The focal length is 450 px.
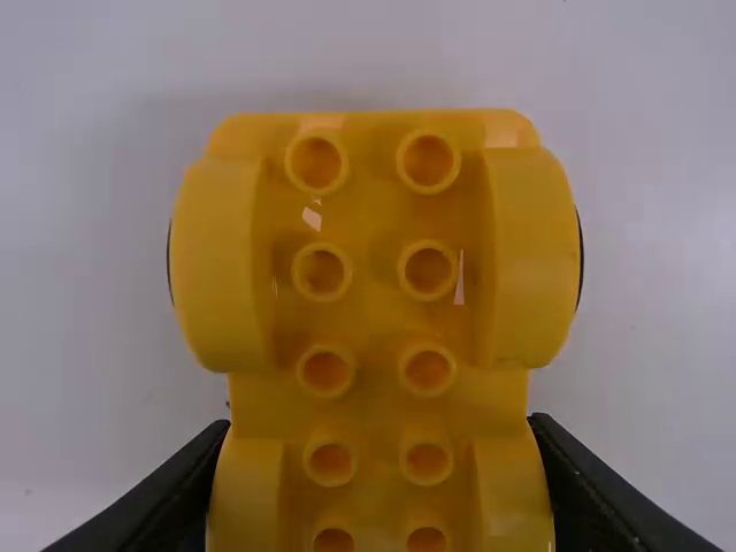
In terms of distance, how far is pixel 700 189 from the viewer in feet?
0.33

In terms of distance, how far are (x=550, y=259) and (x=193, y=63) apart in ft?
0.27

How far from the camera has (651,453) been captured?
0.12 metres

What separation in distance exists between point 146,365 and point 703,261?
0.451 feet

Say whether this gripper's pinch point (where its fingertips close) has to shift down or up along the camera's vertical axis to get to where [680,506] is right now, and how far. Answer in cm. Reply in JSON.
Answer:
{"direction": "down", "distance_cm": 2.8}

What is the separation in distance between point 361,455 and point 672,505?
0.10 metres

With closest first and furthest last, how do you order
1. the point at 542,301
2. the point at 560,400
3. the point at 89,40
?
the point at 542,301, the point at 89,40, the point at 560,400

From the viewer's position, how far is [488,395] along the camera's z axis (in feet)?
0.24

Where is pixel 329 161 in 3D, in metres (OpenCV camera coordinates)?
(-0.007, -0.017, 0.065)

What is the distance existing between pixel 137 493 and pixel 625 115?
0.378 ft

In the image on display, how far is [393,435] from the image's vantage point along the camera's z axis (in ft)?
0.24

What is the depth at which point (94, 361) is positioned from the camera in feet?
0.36

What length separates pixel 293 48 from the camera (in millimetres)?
93

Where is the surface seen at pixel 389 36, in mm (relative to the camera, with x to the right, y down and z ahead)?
(2, -51, 93)

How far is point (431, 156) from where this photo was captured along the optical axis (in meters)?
0.07

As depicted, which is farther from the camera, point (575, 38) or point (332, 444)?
point (575, 38)

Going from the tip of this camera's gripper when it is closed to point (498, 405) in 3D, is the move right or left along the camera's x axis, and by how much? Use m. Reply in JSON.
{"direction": "right", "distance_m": 0.019}

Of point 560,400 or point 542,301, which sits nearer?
point 542,301

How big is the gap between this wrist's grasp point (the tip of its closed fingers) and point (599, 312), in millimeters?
61

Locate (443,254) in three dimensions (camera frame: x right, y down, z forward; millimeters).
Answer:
(10, -4, 67)

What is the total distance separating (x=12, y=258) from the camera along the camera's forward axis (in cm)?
10.3

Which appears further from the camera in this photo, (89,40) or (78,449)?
(78,449)

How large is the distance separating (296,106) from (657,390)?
112 mm

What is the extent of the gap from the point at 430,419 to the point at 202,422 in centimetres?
7.0

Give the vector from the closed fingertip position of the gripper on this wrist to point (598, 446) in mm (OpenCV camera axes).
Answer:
(58, 10, 23)

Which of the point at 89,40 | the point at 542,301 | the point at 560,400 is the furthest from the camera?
the point at 560,400

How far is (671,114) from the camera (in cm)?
9.7
